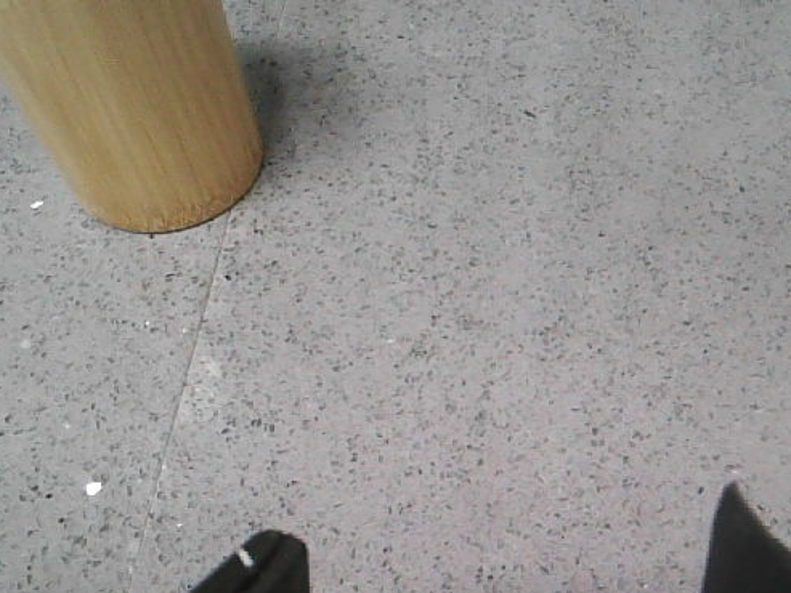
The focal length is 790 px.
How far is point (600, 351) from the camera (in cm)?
30.1
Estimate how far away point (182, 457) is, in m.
0.276
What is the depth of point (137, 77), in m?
0.261
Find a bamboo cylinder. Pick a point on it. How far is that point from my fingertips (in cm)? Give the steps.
Where the fingertips would meet: at (507, 582), depth ≈ 11.7 cm
Bamboo cylinder: at (130, 88), depth ≈ 26.3 cm
Forward = object depth - fingertip depth = 26.3 - 11.7 = 14.6 cm
Right of the fingertips ≈ -12.1 cm
Down from the fingertips ≈ -12.3 cm
Total distance = sqrt(forward^2 + right^2 + down^2) = sqrt(14.6^2 + (-12.1)^2 + (-12.3)^2) = 22.6 cm
